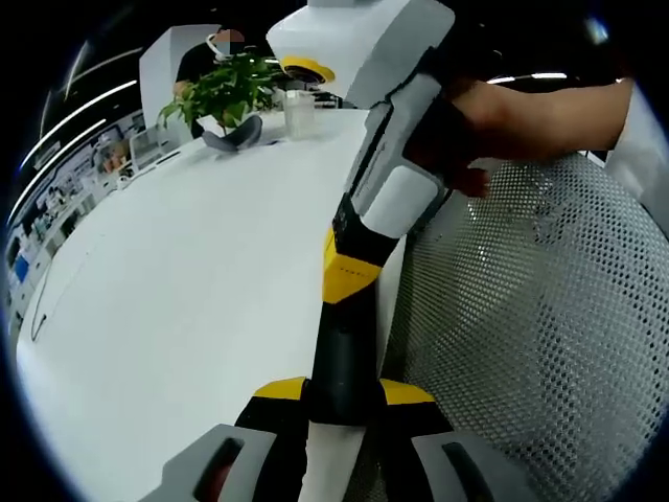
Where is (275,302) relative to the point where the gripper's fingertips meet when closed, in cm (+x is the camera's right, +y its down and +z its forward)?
(-5.2, -2.5, 4.1)

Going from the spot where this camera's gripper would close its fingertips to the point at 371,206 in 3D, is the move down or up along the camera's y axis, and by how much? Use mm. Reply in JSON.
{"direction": "up", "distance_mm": 75}

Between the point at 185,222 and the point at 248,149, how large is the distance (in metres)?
0.353

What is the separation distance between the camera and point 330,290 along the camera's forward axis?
4.77 inches

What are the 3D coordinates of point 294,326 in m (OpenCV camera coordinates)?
(-0.037, 0.041, 0.152)

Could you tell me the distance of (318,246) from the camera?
0.692 ft

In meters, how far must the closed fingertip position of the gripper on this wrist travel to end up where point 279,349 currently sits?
0.045

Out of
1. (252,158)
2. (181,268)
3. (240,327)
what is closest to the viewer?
(240,327)

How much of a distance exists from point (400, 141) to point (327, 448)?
0.152 metres

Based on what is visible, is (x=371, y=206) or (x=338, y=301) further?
(x=338, y=301)

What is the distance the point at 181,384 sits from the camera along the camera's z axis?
111mm

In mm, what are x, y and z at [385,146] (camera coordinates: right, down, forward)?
(15, -48, 76)

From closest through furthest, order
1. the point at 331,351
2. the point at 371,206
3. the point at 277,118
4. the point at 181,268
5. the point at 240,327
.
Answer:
1. the point at 371,206
2. the point at 331,351
3. the point at 240,327
4. the point at 181,268
5. the point at 277,118

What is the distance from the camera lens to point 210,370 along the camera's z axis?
0.401 feet

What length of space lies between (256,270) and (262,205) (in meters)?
0.120

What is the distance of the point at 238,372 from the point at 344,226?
0.116m

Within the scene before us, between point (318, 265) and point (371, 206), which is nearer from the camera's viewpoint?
point (371, 206)

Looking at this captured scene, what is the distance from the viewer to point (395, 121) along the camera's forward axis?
0.236ft

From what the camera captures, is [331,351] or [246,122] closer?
[331,351]

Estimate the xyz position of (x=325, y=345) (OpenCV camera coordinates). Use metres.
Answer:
(-0.012, 0.044, 0.124)

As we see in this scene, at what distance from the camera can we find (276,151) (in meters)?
0.448

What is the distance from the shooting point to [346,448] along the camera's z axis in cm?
9.5

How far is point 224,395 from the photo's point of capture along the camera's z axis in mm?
111

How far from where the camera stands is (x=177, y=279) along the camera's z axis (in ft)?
0.582

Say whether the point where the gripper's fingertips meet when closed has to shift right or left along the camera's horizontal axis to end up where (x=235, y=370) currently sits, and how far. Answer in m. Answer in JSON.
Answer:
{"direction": "left", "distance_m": 0.072}

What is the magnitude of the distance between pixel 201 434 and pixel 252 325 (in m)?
0.092

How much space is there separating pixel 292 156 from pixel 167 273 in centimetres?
34.2
